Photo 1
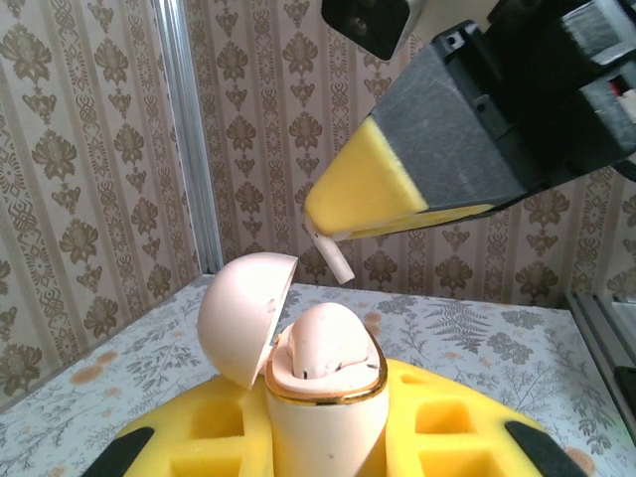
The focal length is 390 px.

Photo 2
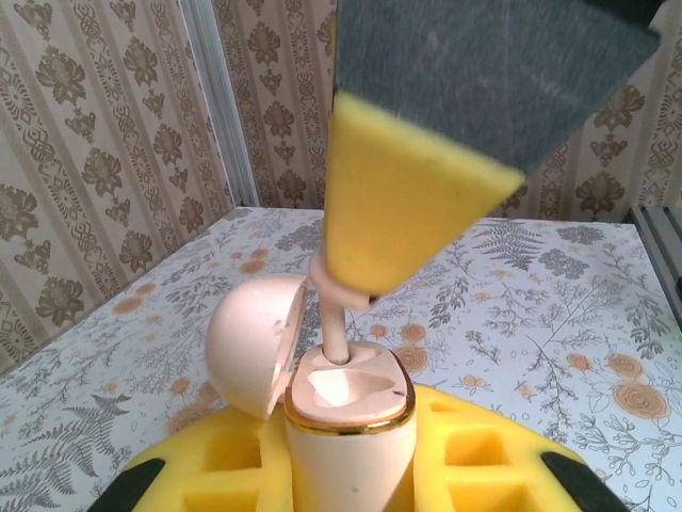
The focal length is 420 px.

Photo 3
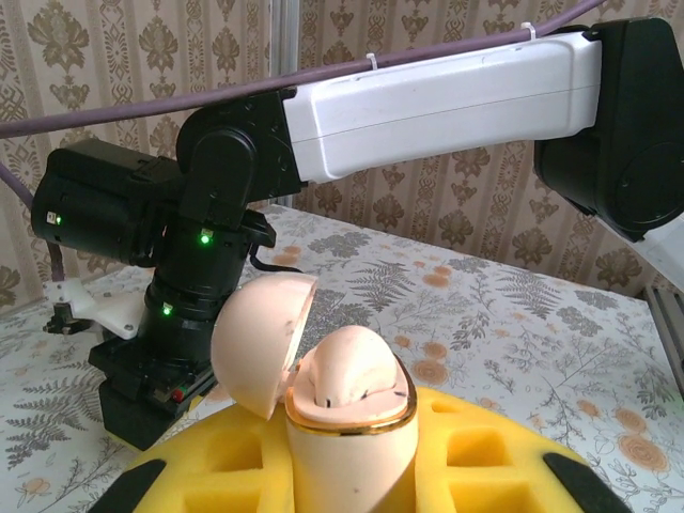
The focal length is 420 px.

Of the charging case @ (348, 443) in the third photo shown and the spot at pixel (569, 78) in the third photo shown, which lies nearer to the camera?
charging case @ (348, 443) in the third photo shown
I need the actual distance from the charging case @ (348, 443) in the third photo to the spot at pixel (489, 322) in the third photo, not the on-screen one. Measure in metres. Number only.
0.532
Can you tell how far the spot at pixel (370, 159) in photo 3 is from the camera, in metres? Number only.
0.248
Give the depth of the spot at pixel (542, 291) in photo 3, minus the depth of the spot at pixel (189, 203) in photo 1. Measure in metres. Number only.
-0.207
